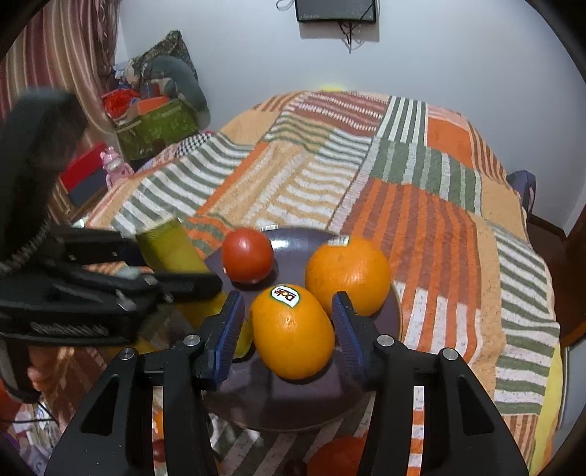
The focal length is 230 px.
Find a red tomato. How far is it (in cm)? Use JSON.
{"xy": [247, 250], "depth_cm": 18.8}
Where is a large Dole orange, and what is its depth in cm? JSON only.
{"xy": [292, 328], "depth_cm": 11.6}
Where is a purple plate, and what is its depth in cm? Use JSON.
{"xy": [253, 399], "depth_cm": 13.0}
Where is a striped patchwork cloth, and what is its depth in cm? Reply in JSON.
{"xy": [401, 174], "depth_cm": 31.4}
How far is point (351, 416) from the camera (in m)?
0.12
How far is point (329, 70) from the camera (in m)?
0.93
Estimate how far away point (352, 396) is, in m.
0.12
